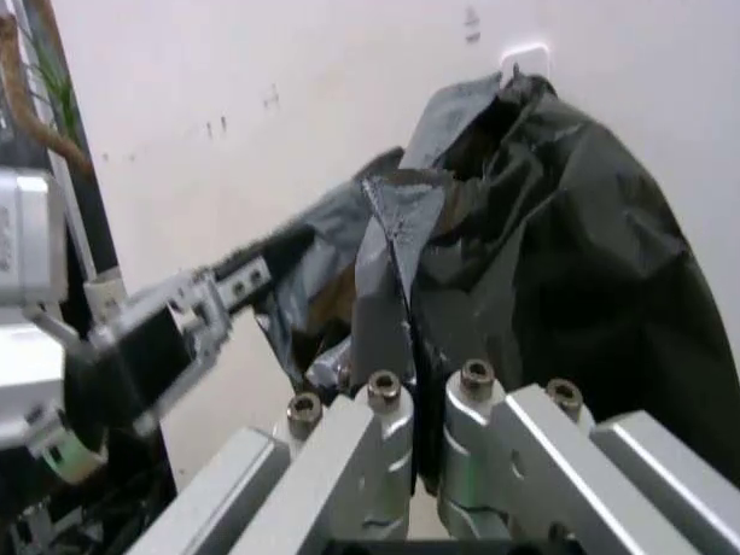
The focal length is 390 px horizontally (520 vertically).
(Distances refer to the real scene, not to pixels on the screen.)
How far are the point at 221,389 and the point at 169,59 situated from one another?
1.425 feet

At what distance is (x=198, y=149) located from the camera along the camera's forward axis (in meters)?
0.630

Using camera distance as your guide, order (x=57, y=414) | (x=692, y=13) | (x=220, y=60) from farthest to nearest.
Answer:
(x=220, y=60) → (x=692, y=13) → (x=57, y=414)

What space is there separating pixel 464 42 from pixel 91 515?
102.9 cm

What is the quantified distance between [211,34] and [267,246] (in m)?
0.475

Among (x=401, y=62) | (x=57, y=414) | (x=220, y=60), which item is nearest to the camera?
(x=57, y=414)

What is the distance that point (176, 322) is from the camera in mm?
168

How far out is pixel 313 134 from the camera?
548mm

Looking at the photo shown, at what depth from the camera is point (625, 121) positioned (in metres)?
0.407

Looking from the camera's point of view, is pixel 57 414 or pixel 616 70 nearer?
pixel 57 414

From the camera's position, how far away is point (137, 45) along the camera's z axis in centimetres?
63.2

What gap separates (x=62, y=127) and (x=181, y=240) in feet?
2.444

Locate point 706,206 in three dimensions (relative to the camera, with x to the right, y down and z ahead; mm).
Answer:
(337, -53, 395)

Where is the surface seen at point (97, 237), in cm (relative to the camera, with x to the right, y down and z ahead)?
(-92.7, -10.3, 129.9)

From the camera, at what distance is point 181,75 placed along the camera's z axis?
613 millimetres

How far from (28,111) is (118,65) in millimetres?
590

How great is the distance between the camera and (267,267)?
215 mm

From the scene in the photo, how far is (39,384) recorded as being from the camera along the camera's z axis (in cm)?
14.8

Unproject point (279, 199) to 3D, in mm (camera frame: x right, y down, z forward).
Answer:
(-137, -88, 591)

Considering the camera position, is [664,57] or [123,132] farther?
[123,132]

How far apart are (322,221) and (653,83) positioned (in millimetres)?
366

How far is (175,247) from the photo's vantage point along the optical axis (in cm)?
69.6

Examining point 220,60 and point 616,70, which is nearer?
point 616,70
